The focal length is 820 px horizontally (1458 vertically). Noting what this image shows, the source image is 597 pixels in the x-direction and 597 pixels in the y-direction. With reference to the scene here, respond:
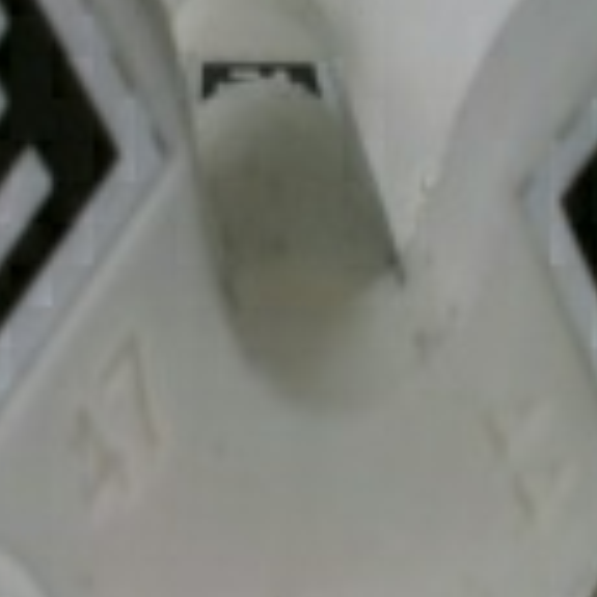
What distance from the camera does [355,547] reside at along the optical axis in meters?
0.075

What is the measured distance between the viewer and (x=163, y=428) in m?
0.070

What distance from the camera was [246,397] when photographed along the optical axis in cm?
7.1

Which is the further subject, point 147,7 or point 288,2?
point 288,2

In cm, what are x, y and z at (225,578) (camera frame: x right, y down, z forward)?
(-0.6, 1.4, 7.3)

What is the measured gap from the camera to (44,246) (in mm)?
64

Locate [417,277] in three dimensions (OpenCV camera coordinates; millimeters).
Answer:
(11, -1, 73)

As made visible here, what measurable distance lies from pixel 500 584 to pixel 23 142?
0.047 m

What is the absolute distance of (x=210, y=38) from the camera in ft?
0.527

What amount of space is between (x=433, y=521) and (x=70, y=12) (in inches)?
1.58

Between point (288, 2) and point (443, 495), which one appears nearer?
point (443, 495)

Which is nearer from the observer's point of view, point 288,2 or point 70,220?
point 70,220

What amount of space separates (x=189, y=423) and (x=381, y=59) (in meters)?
0.114

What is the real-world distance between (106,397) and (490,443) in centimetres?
3.3

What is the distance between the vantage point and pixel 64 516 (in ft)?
0.208

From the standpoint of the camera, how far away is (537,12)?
6.6 cm

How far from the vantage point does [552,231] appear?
6.8cm

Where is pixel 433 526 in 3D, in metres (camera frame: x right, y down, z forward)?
(0.012, 0.011, 0.075)

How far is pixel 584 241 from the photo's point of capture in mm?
69
